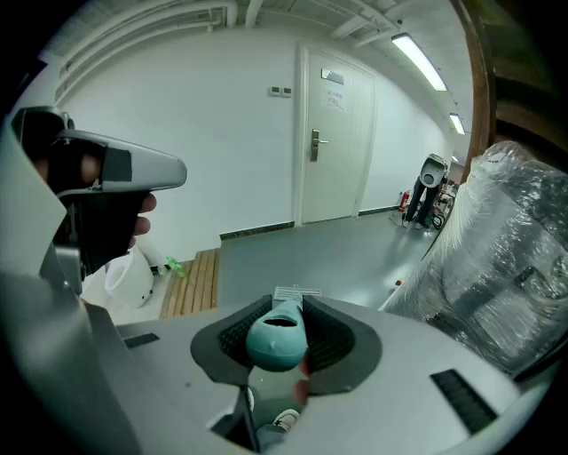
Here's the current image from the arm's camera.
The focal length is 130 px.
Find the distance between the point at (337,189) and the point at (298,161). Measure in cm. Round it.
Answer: 79 cm
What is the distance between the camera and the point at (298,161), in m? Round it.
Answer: 1.48 m
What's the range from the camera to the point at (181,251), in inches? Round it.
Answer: 62 in
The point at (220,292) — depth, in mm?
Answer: 1084 mm
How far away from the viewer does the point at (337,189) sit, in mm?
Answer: 1908 mm
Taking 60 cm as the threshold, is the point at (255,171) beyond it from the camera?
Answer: yes
